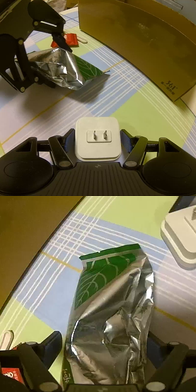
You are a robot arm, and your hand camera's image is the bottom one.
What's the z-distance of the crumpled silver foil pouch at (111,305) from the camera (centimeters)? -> It's about 12 cm away.
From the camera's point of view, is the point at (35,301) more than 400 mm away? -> No
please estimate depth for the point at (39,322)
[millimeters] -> The camera is 196 mm from the point at (39,322).
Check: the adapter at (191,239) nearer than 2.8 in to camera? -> No
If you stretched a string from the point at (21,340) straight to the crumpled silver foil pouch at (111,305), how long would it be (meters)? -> Somewhere around 0.13 m.
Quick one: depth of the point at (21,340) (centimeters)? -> That's 19 cm.
